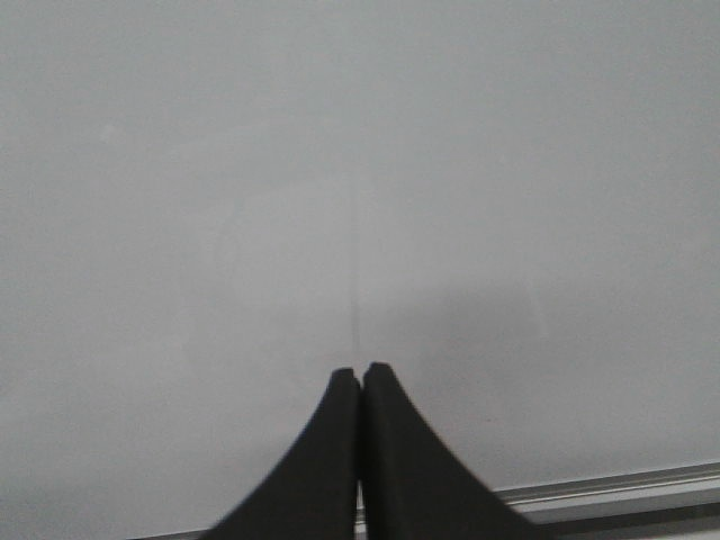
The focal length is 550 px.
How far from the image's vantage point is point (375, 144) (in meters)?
0.194

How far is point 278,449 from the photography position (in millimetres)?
243

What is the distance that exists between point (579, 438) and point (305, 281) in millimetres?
129

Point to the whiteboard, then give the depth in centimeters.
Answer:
(506, 168), 19.6 centimeters

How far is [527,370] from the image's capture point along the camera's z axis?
8.66 inches

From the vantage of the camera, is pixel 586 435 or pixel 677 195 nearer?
pixel 677 195

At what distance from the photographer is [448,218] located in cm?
20.2

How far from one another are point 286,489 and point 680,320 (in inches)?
7.46

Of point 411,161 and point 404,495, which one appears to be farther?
point 411,161

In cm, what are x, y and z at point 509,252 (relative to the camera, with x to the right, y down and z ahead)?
(5.4, -0.2, 20.6)

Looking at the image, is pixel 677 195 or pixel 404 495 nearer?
pixel 404 495

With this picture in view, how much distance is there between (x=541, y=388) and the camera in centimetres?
22.2

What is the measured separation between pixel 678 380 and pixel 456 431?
0.292 ft

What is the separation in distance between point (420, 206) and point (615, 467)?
13.9cm

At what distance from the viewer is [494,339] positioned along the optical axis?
21.6cm

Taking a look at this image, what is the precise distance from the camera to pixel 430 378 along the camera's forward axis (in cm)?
22.2

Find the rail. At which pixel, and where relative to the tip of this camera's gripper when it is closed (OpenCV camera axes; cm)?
[630,491], offset (10.8, 6.4, 11.1)

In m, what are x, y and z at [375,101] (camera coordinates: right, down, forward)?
(0.004, -0.054, 0.191)

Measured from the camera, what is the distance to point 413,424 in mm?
89
